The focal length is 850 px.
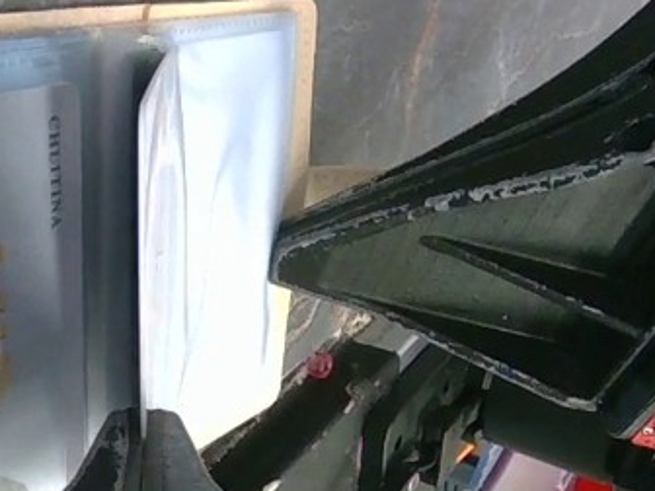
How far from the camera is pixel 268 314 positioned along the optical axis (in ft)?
0.692

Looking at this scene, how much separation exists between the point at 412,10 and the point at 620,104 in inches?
3.37

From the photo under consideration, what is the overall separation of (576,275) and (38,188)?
11.9 cm

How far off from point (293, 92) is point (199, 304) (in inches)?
2.13

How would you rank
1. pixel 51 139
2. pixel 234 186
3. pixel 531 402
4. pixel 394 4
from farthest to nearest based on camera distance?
1. pixel 531 402
2. pixel 394 4
3. pixel 234 186
4. pixel 51 139

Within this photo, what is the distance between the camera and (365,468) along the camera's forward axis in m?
0.307

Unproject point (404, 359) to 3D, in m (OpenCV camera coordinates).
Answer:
(0.027, 0.042, 0.320)

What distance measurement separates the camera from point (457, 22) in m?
0.279

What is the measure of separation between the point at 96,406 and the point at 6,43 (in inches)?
3.09

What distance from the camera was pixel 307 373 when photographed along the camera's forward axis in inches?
10.37

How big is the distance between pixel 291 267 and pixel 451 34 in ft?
0.370

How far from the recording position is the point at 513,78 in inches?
13.34

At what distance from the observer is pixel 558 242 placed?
0.642 ft

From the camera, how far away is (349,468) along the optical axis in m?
0.300

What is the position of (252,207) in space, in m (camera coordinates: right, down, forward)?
(-0.018, -0.008, 0.194)

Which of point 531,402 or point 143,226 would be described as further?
point 531,402

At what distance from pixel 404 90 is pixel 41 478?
15.6cm

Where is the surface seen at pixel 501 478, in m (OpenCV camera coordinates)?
(0.090, 0.124, 0.463)

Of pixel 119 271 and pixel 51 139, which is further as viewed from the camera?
pixel 119 271

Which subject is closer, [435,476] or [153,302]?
[153,302]

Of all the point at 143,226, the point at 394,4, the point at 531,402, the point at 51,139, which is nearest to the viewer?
the point at 51,139

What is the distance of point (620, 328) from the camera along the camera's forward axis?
19.3 centimetres

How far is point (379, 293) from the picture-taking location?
20.3 centimetres
